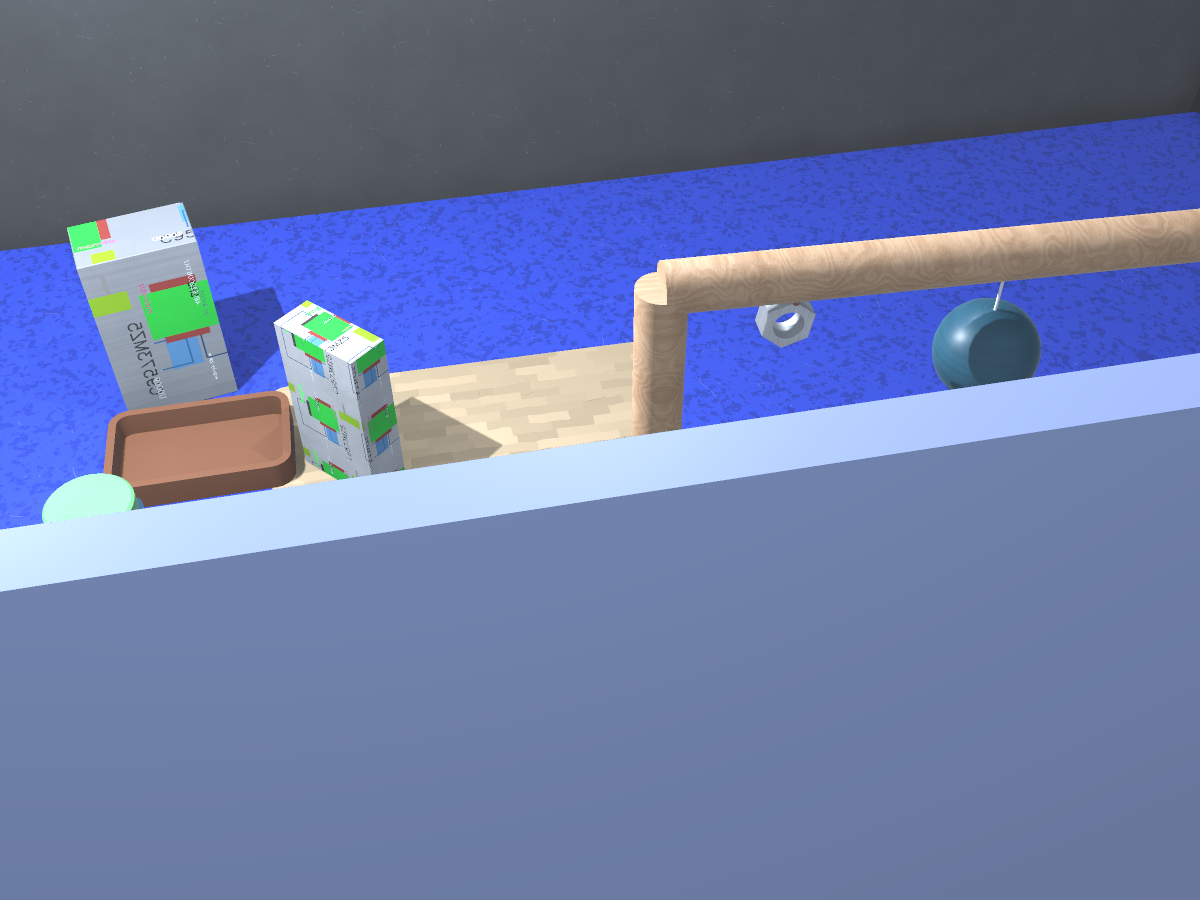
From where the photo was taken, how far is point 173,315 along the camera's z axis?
1.102 m

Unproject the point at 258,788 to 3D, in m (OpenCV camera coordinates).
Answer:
(-0.098, 0.097, 0.357)

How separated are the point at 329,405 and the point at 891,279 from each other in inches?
21.79

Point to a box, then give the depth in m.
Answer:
(339, 393), 1.004 m

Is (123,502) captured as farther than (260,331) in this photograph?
No

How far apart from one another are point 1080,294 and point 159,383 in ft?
3.009

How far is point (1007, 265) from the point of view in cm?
62.0

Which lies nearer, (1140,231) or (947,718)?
(947,718)

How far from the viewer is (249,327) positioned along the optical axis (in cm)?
125.3

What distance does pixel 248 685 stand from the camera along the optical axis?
1.064 ft

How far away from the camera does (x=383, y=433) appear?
3.413 feet

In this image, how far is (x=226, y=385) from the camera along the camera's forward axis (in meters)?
1.173

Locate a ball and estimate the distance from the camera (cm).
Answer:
[985,344], 65.0 cm

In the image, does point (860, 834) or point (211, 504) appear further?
point (860, 834)

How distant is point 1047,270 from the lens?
62.7 centimetres

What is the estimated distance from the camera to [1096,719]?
43.2cm

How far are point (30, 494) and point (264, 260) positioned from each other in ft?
1.225

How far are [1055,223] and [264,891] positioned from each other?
48.3 cm

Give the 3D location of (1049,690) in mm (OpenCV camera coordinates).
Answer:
(149, 79, 411)
